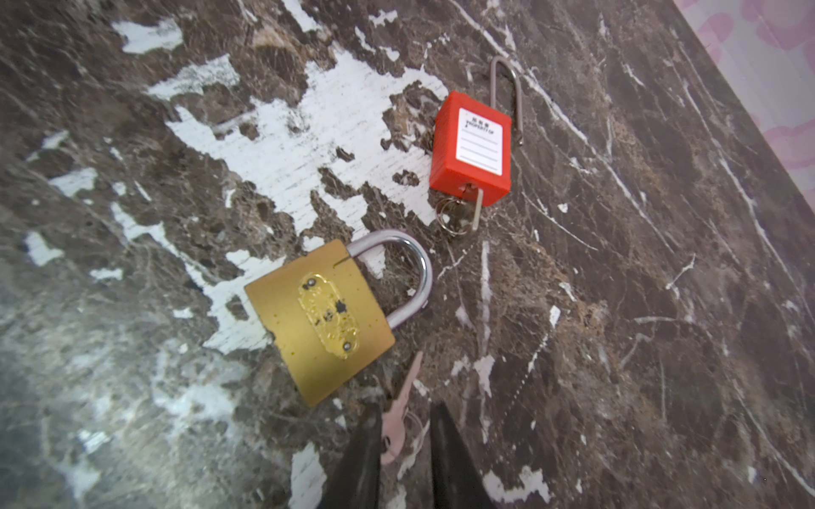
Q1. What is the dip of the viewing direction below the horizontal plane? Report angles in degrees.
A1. Approx. 65 degrees

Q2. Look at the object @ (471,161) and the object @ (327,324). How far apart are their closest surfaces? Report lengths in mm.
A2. Approx. 33 mm

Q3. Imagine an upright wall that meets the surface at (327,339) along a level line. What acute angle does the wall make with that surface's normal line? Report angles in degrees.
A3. Approx. 5 degrees

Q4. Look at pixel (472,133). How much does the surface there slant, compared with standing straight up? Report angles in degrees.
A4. Approx. 89 degrees

